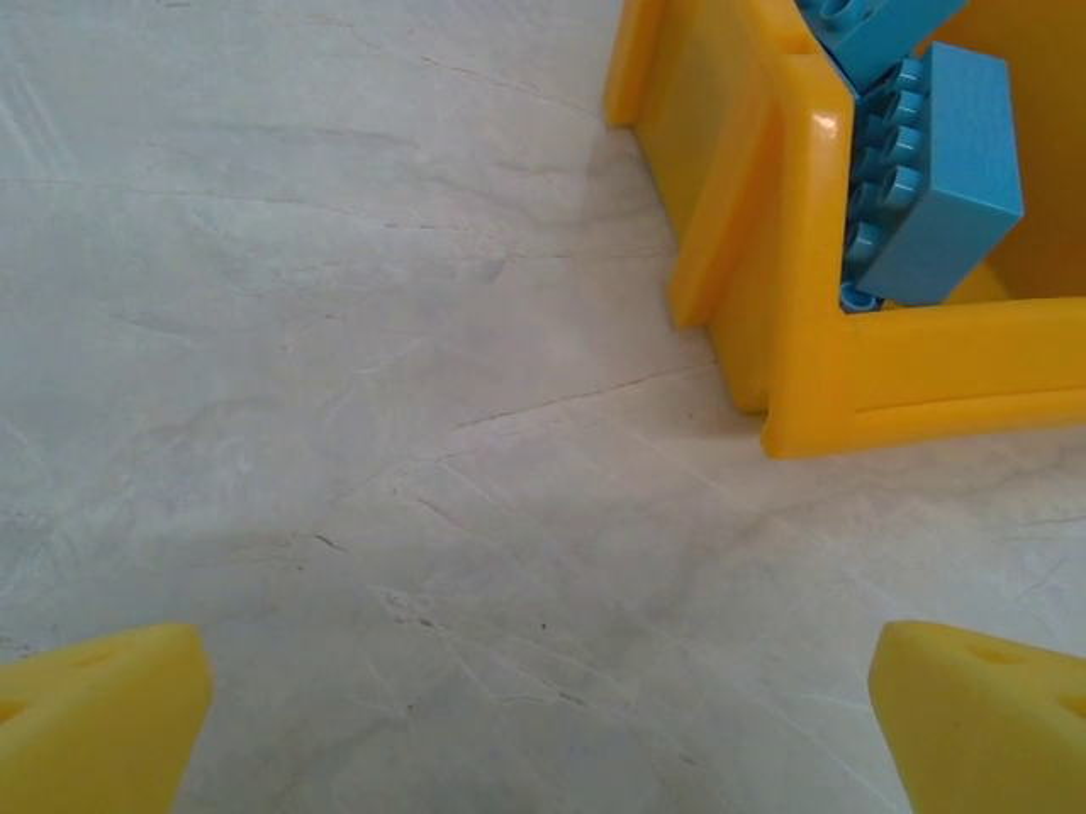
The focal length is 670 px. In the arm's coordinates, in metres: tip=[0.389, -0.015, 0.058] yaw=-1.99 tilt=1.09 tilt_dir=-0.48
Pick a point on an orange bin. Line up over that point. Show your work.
Orange bin: at (737, 105)
Going straight down, the gripper lands at: (513, 721)
Error right in the image ≈ 0.039 m
Error up in the image ≈ 0.104 m
Image right, in the arm's axes = (cos(yaw), sin(yaw)) = (cos(-1.99), sin(-1.99)) = (-0.407, -0.913)
Image up, in the arm's axes = (-sin(yaw), cos(yaw)) = (0.913, -0.407)
Move = error right × image right + error up × image up = 0.039 × (-0.407, -0.913) + 0.104 × (0.913, -0.407) = (0.079, -0.078) m
New position = tip + move = (0.389, -0.015) + (0.079, -0.078) = (0.468, -0.093) m
Length of the move = √(0.079² + (-0.078)²) = 0.111 m
Lined up before moving (within 0.02 m)? 0.111 ≥ 0.02, so no
